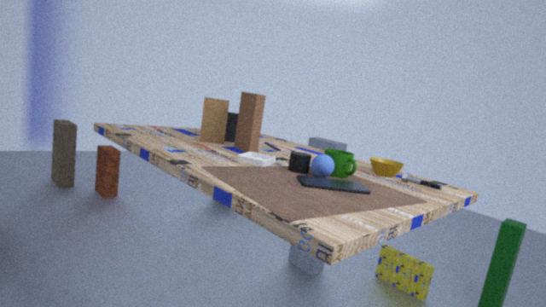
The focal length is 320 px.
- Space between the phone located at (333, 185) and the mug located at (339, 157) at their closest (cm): 4
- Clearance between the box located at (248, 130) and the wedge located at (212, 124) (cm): 3
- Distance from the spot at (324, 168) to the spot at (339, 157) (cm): 7
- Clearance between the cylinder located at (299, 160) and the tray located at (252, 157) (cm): 5
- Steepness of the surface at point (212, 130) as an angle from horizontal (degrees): 90
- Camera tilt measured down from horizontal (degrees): 9
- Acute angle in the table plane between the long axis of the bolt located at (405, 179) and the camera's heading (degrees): 49
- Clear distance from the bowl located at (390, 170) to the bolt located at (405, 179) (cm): 2
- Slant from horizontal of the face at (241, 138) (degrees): 90
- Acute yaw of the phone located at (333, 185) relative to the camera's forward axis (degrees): 83
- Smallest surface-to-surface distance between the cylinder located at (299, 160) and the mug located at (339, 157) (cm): 4
